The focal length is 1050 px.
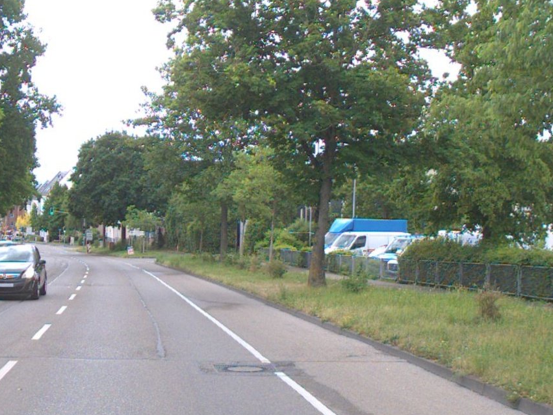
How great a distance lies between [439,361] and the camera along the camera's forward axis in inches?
531

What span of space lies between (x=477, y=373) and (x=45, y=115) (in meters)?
62.9

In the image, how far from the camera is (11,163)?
71.4 metres

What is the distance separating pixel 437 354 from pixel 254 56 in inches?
592

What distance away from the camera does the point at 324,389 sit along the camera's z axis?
37.8 ft

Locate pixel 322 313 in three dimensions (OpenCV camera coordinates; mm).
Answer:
(925, 2043, 21350)

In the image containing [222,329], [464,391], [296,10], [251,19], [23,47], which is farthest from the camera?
[23,47]

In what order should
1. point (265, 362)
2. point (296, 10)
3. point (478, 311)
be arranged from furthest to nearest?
point (296, 10) > point (478, 311) > point (265, 362)

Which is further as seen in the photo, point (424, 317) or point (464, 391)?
point (424, 317)

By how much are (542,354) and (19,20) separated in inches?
2289

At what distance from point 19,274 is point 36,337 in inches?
464

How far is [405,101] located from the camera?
28577 mm

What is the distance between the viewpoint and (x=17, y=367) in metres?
12.8

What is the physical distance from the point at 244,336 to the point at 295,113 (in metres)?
11.5

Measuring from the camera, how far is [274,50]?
97.5ft

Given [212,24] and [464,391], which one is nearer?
[464,391]

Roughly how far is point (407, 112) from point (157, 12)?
7.49 m

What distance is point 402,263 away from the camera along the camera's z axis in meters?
42.0

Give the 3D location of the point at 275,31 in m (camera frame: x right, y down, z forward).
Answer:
(-0.04, -4.45, 28.20)

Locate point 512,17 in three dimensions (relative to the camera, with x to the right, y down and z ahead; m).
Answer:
(3.09, -2.37, 14.30)

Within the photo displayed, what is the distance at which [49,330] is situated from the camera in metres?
18.0

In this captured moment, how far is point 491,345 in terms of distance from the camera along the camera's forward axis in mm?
14018

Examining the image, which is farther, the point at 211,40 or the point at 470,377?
the point at 211,40
